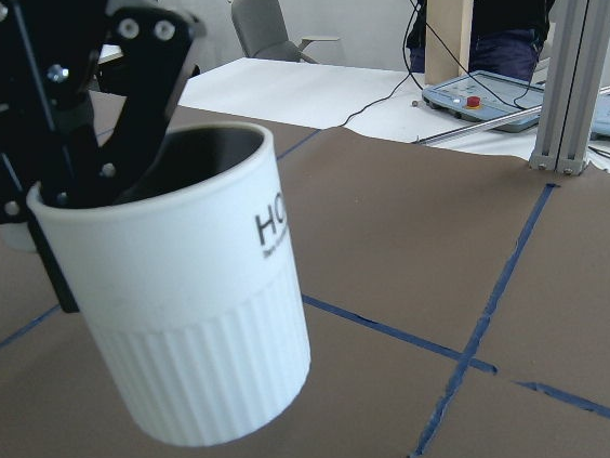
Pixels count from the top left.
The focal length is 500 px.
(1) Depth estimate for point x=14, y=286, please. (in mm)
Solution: 583
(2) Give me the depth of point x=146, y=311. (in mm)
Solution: 166
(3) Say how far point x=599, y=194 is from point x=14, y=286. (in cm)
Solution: 72.6
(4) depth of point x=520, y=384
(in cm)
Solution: 41.0
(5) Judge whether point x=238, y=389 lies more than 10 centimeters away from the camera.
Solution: Yes.
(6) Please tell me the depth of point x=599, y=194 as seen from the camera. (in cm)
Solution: 63.9
